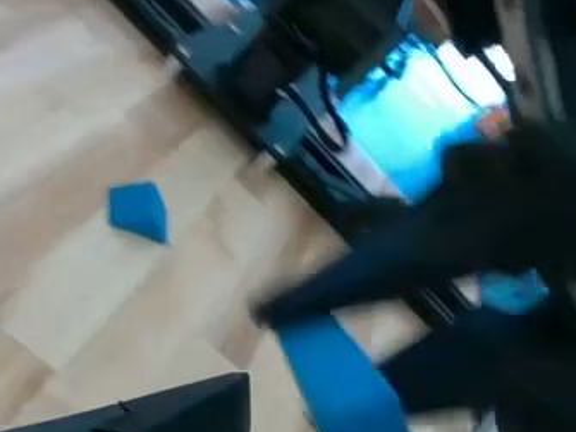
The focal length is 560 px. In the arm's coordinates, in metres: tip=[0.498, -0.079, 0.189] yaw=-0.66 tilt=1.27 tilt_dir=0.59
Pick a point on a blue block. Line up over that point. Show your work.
Blue block: at (360, 422)
Spot straight below the gripper: (373, 397)
Error right in the image ≈ -0.004 m
Error up in the image ≈ -0.008 m
Image right, in the arm's axes = (cos(yaw), sin(yaw)) = (cos(-0.66), sin(-0.66)) = (0.790, -0.613)
Image up, in the arm's axes = (-sin(yaw), cos(yaw)) = (0.613, 0.790)
Move = error right · image right + error up · image up = -0.004 · (0.790, -0.613) + (-0.008) · (0.613, 0.790) = (-0.008, -0.004) m
Target = tip + move = (0.498, -0.079) + (-0.008, -0.004) = (0.490, -0.083) m
Length of the move = √((-0.008)² + (-0.004)²) = 0.009 m
Lined up before moving (within 0.02 m)? 0.009 < 0.02, so yes
